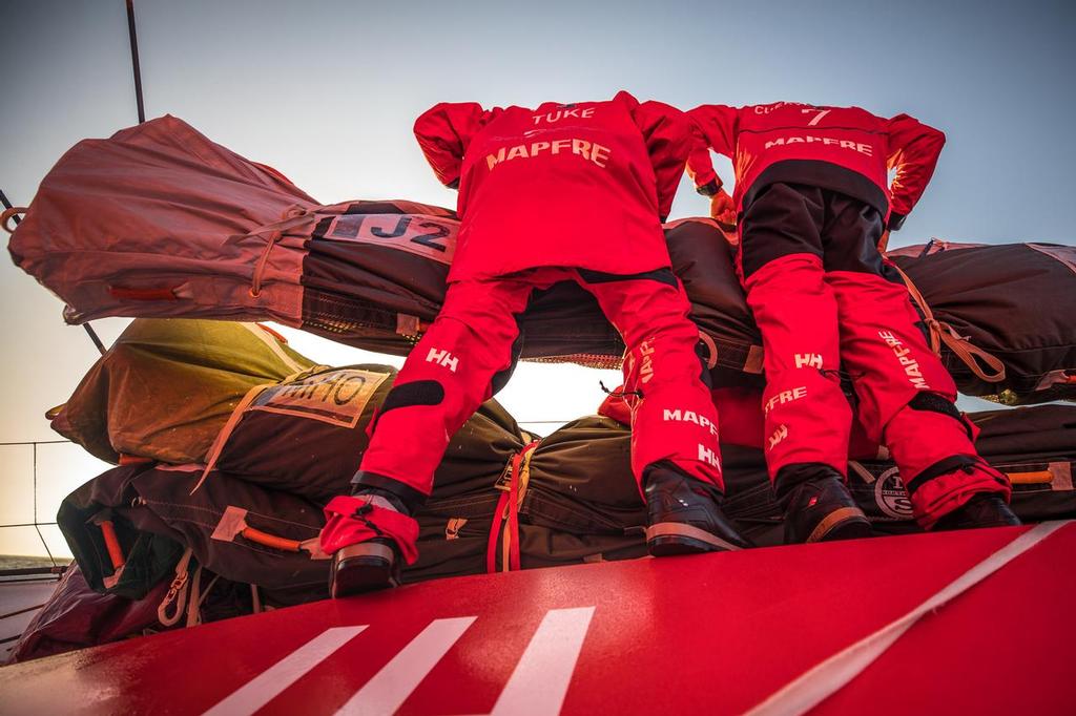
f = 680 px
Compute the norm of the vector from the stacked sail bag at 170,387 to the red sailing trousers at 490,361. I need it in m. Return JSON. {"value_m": 1.12}
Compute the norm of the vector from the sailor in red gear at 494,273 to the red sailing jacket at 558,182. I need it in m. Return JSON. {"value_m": 0.34}
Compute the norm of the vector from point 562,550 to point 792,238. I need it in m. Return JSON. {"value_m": 1.19}
